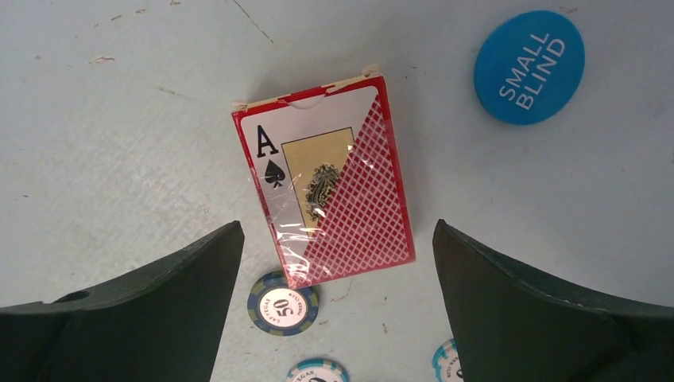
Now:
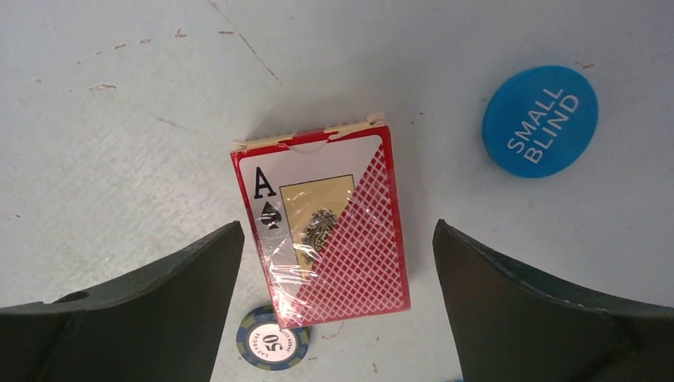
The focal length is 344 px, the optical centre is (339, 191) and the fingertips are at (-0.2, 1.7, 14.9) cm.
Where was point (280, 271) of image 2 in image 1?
[287, 230]
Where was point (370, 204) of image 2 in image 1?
[370, 156]
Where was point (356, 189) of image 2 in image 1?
[356, 141]
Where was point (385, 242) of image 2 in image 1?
[387, 193]
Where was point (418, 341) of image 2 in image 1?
[425, 297]
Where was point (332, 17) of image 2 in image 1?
out of view
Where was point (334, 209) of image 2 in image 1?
[335, 163]
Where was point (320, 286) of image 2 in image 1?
[327, 243]
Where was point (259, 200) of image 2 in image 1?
[262, 158]
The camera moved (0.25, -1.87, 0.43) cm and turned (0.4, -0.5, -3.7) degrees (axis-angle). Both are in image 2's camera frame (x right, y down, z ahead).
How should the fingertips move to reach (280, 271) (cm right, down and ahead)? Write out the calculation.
In image 1: (287, 230)
Lens distortion: small
Corrected for the turn = (287, 230) rotated by (-0.4, 0.5, 3.7) degrees = (288, 229)
Shift in y = 229 - 271 = -42 px
Pixels from centre = 229 - 191 = 38 px
Depth = (focal length * move down - pixels from centre * move ahead) / shift = (344 * (-1.87) - 38 * 0.43) / (-42) = (-643.28 - 16.34) / (-42) = -659.62 / (-42) = 15.7 cm
Right of the camera = (x - centre x) * depth / focal length = (280 - 339) * 15.7 / 344 = -2.7 cm
Down from the camera = (y - centre y) * depth / focal length = (271 - 191) * 15.7 / 344 = 3.7 cm
From the fingertips = (right, down, depth) - fingertips = (-2.7, 3.7, 15.7) - (-0.2, 1.7, 14.9) = (-2.5, 2.0, 0.8) cm
Would the fingertips close on that exact spot? no
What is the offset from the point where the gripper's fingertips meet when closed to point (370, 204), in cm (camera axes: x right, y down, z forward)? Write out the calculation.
In image 1: (370, 156)
Lens distortion: small
Corrected for the turn = (370, 156) rotated by (-0.4, 0.5, 3.7) degrees = (375, 161)
Shift in y = 161 - 204 = -43 px
Pixels from centre = 161 - 191 = -30 px
Depth = (focal length * move down - pixels from centre * move ahead) / shift = (344 * (-1.87) - (-30) * 0.43) / (-43) = (-643.28 - (-12.9)) / (-43) = -630.38 / (-43) = 14.7 cm
Right of the camera = (x - centre x) * depth / focal length = (370 - 339) * 14.7 / 344 = 1.3 cm
Down from the camera = (y - centre y) * depth / focal length = (204 - 191) * 14.7 / 344 = 0.6 cm
From the fingertips = (right, down, depth) - fingertips = (1.3, 0.6, 14.7) - (-0.2, 1.7, 14.9) = (1.5, -1.1, -0.2) cm
Would the fingertips close on that exact spot? maybe
